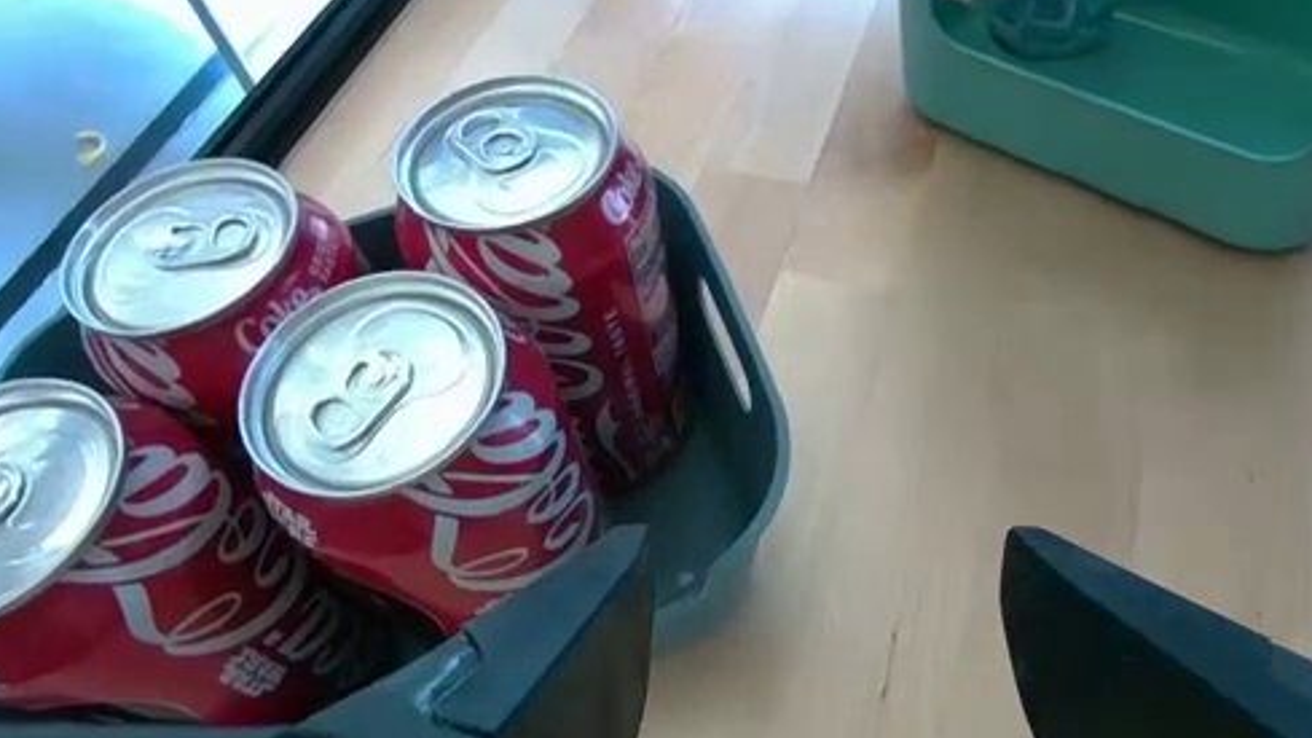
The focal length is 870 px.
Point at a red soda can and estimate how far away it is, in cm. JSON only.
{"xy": [84, 572], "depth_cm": 16.1}
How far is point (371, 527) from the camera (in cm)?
16.6
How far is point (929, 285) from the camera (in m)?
0.334
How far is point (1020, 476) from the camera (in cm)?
29.0
